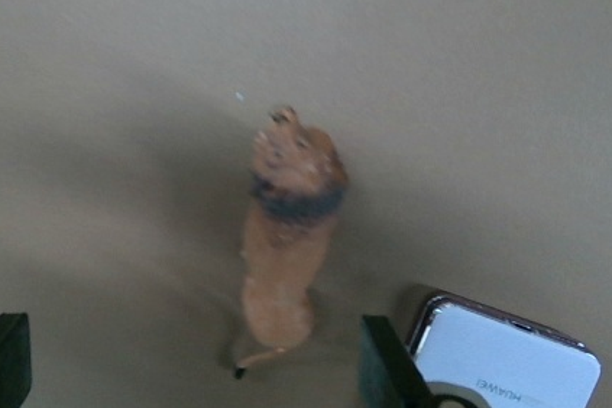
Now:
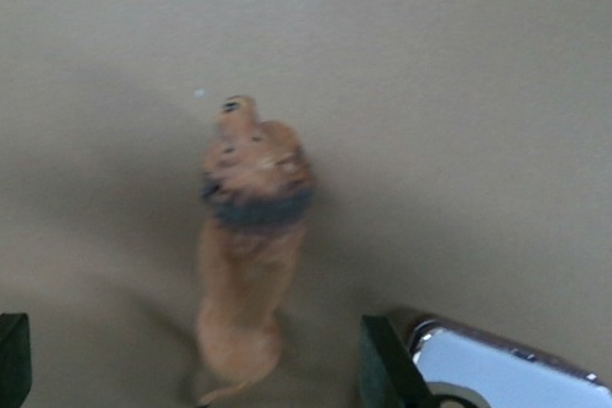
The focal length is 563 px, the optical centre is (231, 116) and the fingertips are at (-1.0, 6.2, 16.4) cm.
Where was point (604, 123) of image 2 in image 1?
[598, 124]
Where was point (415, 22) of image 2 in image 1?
[432, 33]
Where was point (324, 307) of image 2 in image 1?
[347, 283]
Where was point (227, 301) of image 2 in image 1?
[271, 280]
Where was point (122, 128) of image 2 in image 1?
[171, 126]
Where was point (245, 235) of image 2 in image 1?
[288, 224]
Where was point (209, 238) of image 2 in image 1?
[254, 225]
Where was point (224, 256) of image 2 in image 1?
[269, 242]
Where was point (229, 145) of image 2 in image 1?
[277, 149]
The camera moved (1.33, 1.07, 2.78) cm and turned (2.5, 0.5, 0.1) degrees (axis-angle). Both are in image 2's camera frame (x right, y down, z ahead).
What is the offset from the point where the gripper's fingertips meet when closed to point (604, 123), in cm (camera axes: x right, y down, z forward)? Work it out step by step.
Same point in image 1: (598, 124)
Lens distortion: small
Without the rotation = (598, 124) rotated by (-2.5, -0.5, -0.1) degrees = (592, 148)
Shift in y = 148 - 123 = 25 px
Pixels from centre = 148 - 116 = 32 px
Depth = (focal length * move down - pixels from centre * move ahead) / shift = (563 * 1.07 - 32 * 2.78) / 25 = (602.41 - 88.96) / 25 = 513.45 / 25 = 20.5 cm
Right of the camera = (x - centre x) * depth / focal length = (604 - 231) * 20.5 / 563 = 13.6 cm
Down from the camera = (y - centre y) * depth / focal length = (123 - 116) * 20.5 / 563 = 0.3 cm
From the fingertips = (right, down, depth) - fingertips = (13.6, 0.3, 20.5) - (-1.0, 6.2, 16.4) = (14.6, -5.9, 4.1) cm
Between the fingers? no
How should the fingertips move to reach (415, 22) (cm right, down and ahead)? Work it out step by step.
Same point in image 1: (432, 33)
Lens distortion: small
Without the rotation = (432, 33) rotated by (-2.5, -0.5, -0.1) degrees = (425, 58)
Shift in y = 58 - 22 = 36 px
Pixels from centre = 58 - 116 = -58 px
Depth = (focal length * move down - pixels from centre * move ahead) / shift = (563 * 1.07 - (-58) * 2.78) / 36 = (602.41 - (-161.24)) / 36 = 763.65 / 36 = 21.2 cm
Right of the camera = (x - centre x) * depth / focal length = (415 - 231) * 21.2 / 563 = 6.9 cm
Down from the camera = (y - centre y) * depth / focal length = (22 - 116) * 21.2 / 563 = -3.5 cm
From the fingertips = (right, down, depth) - fingertips = (6.9, -3.5, 21.2) - (-1.0, 6.2, 16.4) = (7.9, -9.7, 4.8) cm
Between the fingers? no
